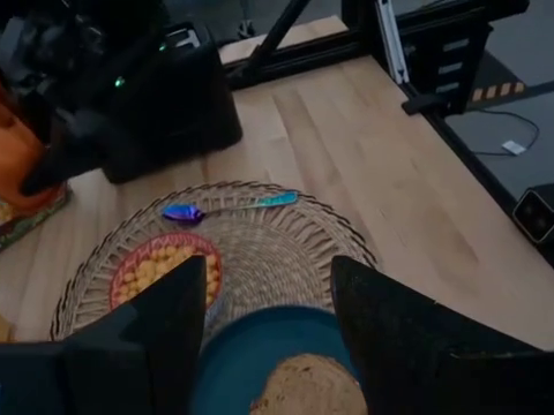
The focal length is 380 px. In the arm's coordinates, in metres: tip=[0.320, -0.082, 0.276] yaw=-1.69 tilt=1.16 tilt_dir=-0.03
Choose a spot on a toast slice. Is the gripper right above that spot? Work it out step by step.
Toast slice: at (312, 387)
Spot straight below the gripper: below the image
Gap right in the image ≈ 0.001 m
Gap up in the image ≈ 0.060 m
Image right, in the arm's axes = (cos(yaw), sin(yaw)) = (cos(-1.69), sin(-1.69)) = (-0.119, -0.993)
Image up, in the arm's axes = (-sin(yaw), cos(yaw)) = (0.993, -0.119)
Move = gap right · image right + gap up · image up = 0.001 · (-0.119, -0.993) + 0.060 · (0.993, -0.119) = (0.059, -0.008) m
New position = tip + move = (0.320, -0.082) + (0.059, -0.008) = (0.379, -0.090) m
Distance to move = √(0.059² + (-0.008)²) = 0.060 m
Lined up (within 0.02 m)? 0.060 ≥ 0.02, so no
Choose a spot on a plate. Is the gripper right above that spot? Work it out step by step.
Plate: at (283, 332)
Spot straight below the gripper: below the image
Gap right in the image ≈ -0.019 m
Gap up in the image ≈ 0.111 m
Image right, in the arm's axes = (cos(yaw), sin(yaw)) = (cos(-1.69), sin(-1.69)) = (-0.119, -0.993)
Image up, in the arm's axes = (-sin(yaw), cos(yaw)) = (0.993, -0.119)
Move = gap right · image right + gap up · image up = -0.019 · (-0.119, -0.993) + 0.111 · (0.993, -0.119) = (0.112, 0.006) m
New position = tip + move = (0.320, -0.082) + (0.112, 0.006) = (0.432, -0.076) m
Distance to move = √(0.112² + 0.006²) = 0.112 m
Lined up (within 0.02 m)? 0.112 ≥ 0.02, so no
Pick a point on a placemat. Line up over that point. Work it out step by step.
Placemat: at (278, 243)
Spot straight below the gripper: below the image
Gap right in the image ≈ -0.017 m
Gap up in the image ≈ 0.229 m
Image right, in the arm's axes = (cos(yaw), sin(yaw)) = (cos(-1.69), sin(-1.69)) = (-0.119, -0.993)
Image up, in the arm's axes = (-sin(yaw), cos(yaw)) = (0.993, -0.119)
Move = gap right · image right + gap up · image up = -0.017 · (-0.119, -0.993) + 0.229 · (0.993, -0.119) = (0.229, -0.010) m
New position = tip + move = (0.320, -0.082) + (0.229, -0.010) = (0.549, -0.092) m
Distance to move = √(0.229² + (-0.010)²) = 0.229 m
Lined up already (within 0.02 m)? 0.229 ≥ 0.02, so no
